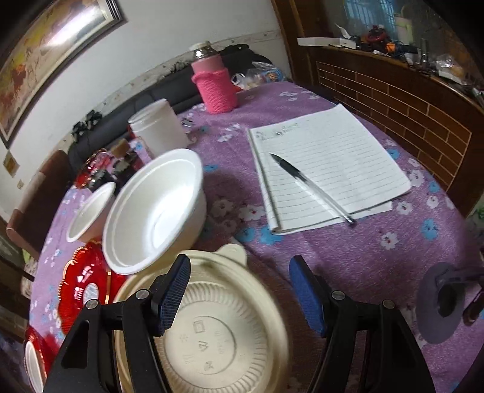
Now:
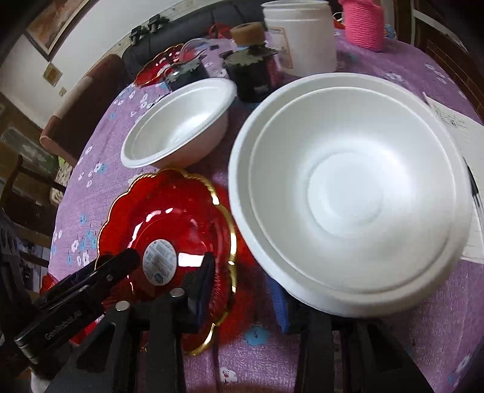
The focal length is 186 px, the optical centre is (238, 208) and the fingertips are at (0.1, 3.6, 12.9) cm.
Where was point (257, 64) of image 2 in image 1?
[127, 168]
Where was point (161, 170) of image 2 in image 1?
[86, 243]
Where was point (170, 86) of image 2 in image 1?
[91, 190]
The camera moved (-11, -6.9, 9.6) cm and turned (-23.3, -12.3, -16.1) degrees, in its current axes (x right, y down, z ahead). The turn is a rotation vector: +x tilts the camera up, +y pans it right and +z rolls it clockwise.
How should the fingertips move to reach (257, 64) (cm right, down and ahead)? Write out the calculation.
In image 1: (127, 168)
Lens distortion: too large to triangulate
Depth by eye ≈ 14.4 cm
Right of the camera ≈ 1.8 cm
Down from the camera ≈ -14.4 cm
From the fingertips = (right, down, depth) − fingertips = (1.8, -14.4, 14.4) − (0.1, 3.6, 12.9) = (1.7, -18.0, 1.5) cm
Would the fingertips close on that exact spot? no
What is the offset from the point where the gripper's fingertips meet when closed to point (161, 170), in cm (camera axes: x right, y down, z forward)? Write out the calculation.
In image 1: (86, 243)
Lens distortion: significant, but it mostly cancels in the depth
Without the rotation = (86, 243) rotated by (23.3, 12.3, 16.1) degrees = (145, 132)
Parallax in y = 132 − 170 = -38 px
Pixels from centre = 132 − 208 = -76 px
Depth = (focal length × move down − pixels from centre × move ahead) / parallax = (186 × (-6.9) − (-76) × 9.6) / (-38) = (-1283.4 − (-729.6)) / (-38) = -553.8 / (-38) = 14.6 cm
Right of the camera ≈ -6.5 cm
Down from the camera ≈ -3.2 cm
From the fingertips = (right, down, depth) − fingertips = (-6.5, -3.2, 14.6) − (0.1, 3.6, 12.9) = (-6.6, -6.8, 1.7) cm
Would the fingertips close on that exact spot? no
